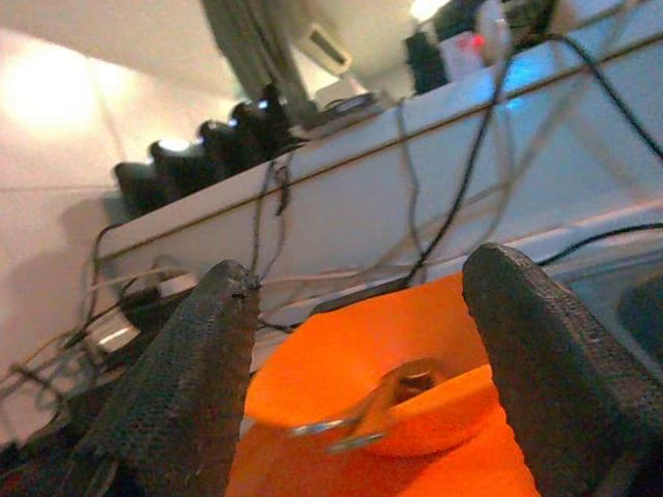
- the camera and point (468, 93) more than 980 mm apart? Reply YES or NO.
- NO
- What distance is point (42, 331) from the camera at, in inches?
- 22.8 in or so.
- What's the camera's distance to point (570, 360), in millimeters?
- Point (570, 360) sits about 64 mm away.
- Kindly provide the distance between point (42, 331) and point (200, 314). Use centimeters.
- Close to 63.8 cm.
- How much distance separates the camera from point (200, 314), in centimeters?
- 7.7 cm.
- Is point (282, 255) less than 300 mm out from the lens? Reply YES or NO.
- NO
